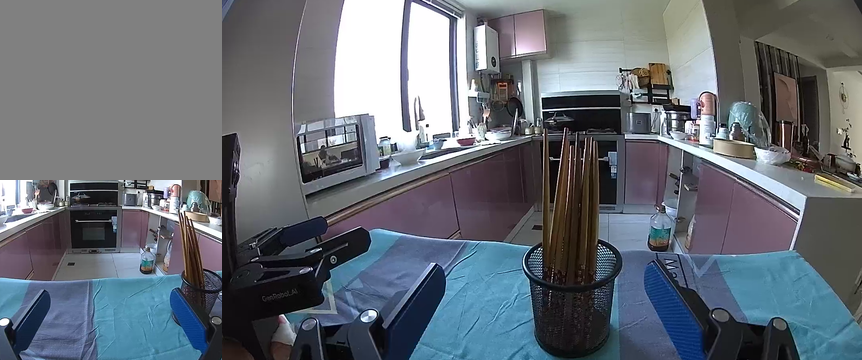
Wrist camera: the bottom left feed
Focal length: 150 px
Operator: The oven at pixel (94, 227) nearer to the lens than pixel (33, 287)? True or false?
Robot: False.
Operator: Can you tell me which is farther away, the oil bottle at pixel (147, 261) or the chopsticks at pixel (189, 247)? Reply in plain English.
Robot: The more distant is the oil bottle.
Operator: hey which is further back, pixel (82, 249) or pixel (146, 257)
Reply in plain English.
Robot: Pixel (82, 249), it's more distant.
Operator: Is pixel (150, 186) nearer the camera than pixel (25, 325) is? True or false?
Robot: False.
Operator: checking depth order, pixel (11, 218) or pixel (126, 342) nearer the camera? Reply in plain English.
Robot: Closer: pixel (126, 342)
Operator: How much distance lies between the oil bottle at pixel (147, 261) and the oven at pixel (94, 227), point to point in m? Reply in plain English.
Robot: They're about 1.04 metres apart.
